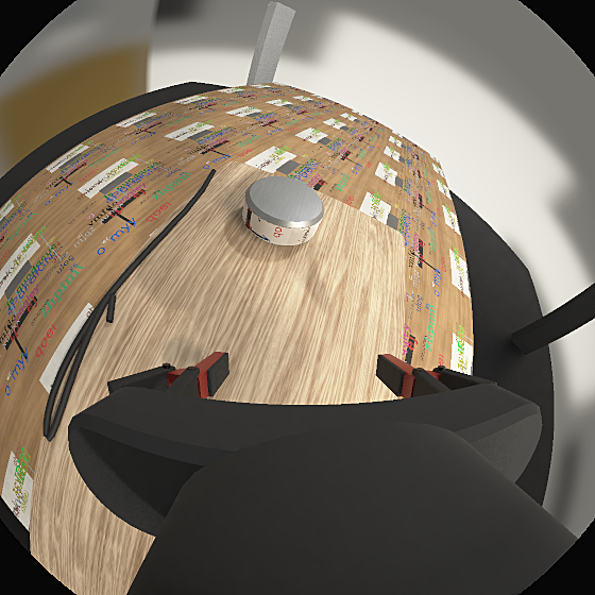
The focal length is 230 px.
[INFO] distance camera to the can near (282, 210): 208 millimeters.
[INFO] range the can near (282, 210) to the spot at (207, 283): 96 millimeters.
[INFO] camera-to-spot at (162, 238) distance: 193 millimeters.
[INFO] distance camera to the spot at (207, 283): 191 millimeters.
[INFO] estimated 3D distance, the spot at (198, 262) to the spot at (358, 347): 166 millimeters.
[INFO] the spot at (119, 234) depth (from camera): 185 millimeters.
